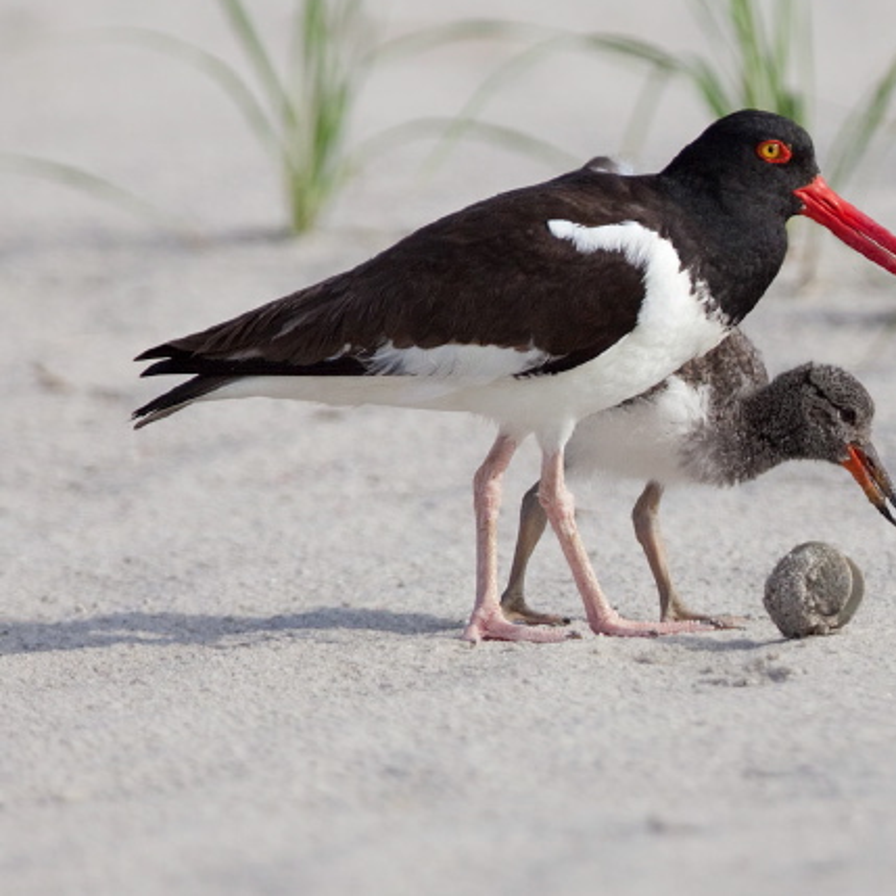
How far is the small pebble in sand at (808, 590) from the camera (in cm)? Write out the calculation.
Endpoints: (763, 590), (865, 590)
True size ~ 21.6 cm
Size in pixels = 865 - 763 = 102 px
Focal length ~ 4020 px
Depth = focal length * true size / size in pixels = 4020 * 21.6 / 102 = 851.3 cm
